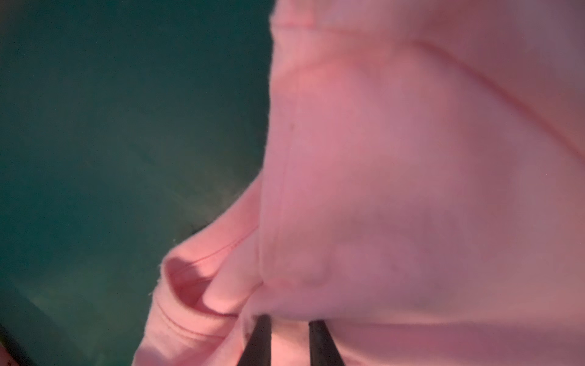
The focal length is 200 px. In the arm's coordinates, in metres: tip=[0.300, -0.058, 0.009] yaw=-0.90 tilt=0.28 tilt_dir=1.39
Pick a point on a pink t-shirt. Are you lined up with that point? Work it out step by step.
Pink t-shirt: at (405, 227)
Where the gripper would land: (288, 305)
Gap right in the image ≈ 0.044 m
Gap up in the image ≈ 0.041 m
Image right, in the arm's axes = (cos(yaw), sin(yaw)) = (cos(-0.90), sin(-0.90)) = (0.622, -0.783)
Image up, in the arm's axes = (-sin(yaw), cos(yaw)) = (0.783, 0.622)
Move = gap right × image right + gap up × image up = 0.044 × (0.622, -0.783) + 0.041 × (0.783, 0.622) = (0.059, -0.009) m
New position = tip + move = (0.300, -0.058) + (0.059, -0.009) = (0.359, -0.067) m
Length of the move = √(0.059² + (-0.009)²) = 0.060 m
Lined up (within 0.02 m)? 0.060 ≥ 0.02, so no
